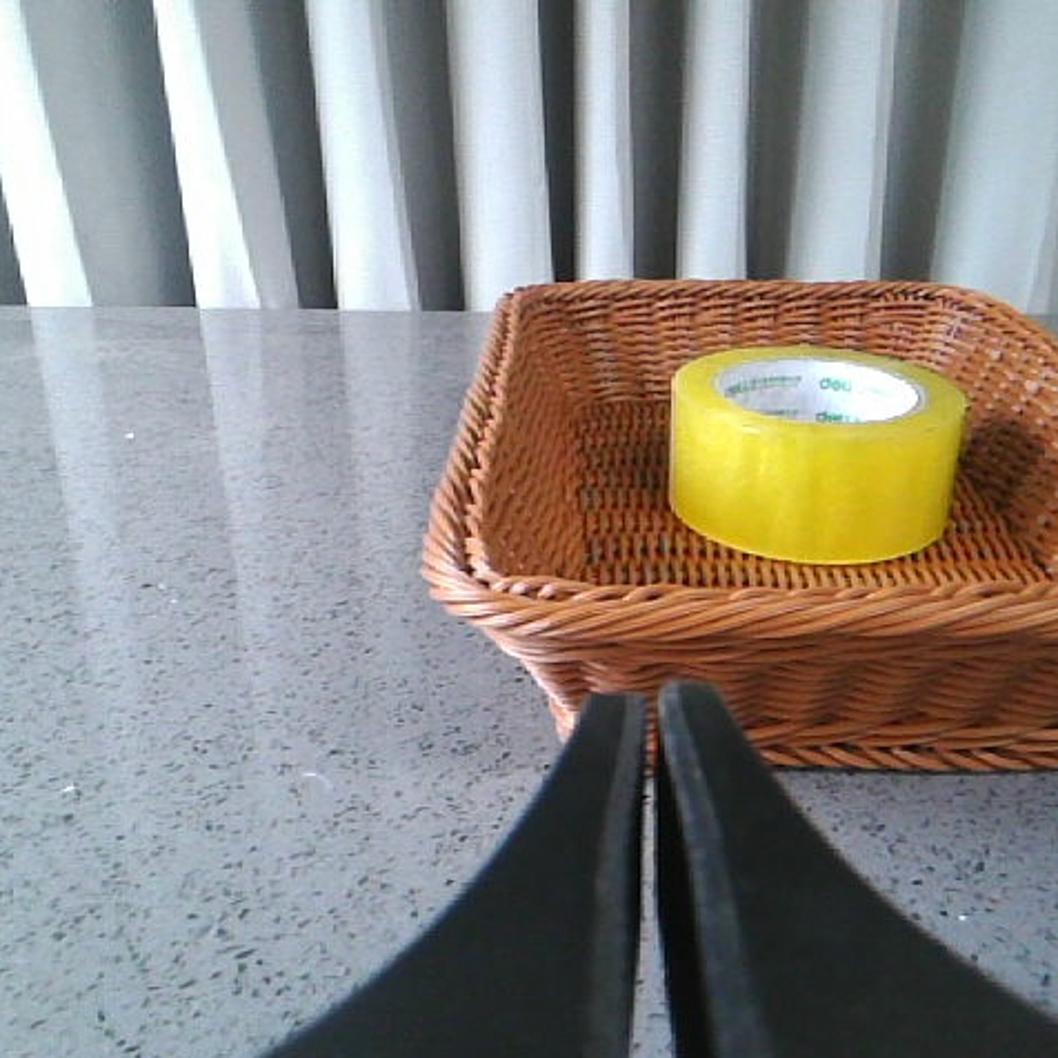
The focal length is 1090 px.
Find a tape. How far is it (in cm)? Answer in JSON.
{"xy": [812, 454], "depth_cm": 37.4}
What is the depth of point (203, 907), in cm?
25.5
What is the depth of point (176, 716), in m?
0.322
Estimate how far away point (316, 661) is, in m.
0.350
